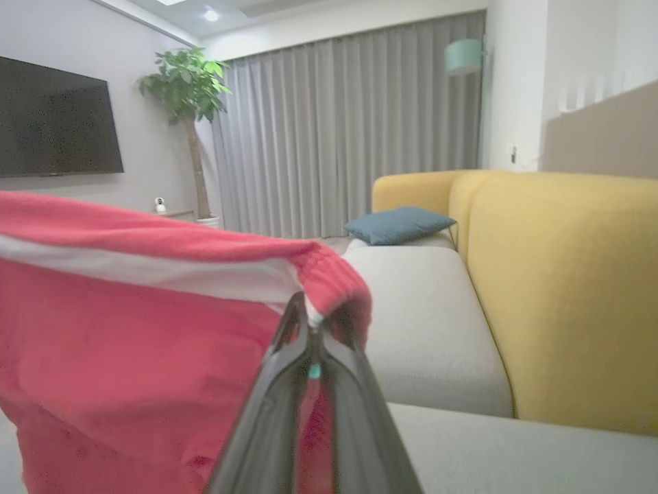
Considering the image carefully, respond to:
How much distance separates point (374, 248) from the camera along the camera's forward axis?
5.431 feet

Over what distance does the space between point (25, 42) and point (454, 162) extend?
3.62 metres

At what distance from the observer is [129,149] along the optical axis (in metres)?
2.98

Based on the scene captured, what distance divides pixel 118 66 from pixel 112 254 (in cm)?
360.6

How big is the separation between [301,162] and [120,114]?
185.0 cm

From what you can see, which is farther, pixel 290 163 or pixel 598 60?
pixel 290 163

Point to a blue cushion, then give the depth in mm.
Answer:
(397, 226), 1793 mm

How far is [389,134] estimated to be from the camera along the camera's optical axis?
3.69 meters

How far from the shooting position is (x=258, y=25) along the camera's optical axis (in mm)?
3730

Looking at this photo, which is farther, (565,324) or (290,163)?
(290,163)

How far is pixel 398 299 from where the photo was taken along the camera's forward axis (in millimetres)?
976

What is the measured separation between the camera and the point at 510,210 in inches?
34.03

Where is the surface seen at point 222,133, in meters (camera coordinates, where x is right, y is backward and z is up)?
(-1.303, -4.170, 1.381)

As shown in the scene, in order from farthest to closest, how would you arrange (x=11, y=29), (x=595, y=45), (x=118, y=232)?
1. (x=11, y=29)
2. (x=595, y=45)
3. (x=118, y=232)

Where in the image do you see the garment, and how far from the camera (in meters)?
(113, 343), 0.124 meters

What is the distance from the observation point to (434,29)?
339.8 centimetres

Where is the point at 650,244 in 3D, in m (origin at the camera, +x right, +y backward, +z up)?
(0.435, -0.462, 0.003)

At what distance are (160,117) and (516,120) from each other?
10.107ft

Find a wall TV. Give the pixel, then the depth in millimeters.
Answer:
[14,114], 2028 millimeters

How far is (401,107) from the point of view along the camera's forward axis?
11.819 ft

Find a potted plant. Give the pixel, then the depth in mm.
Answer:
(185,88), 3241 mm
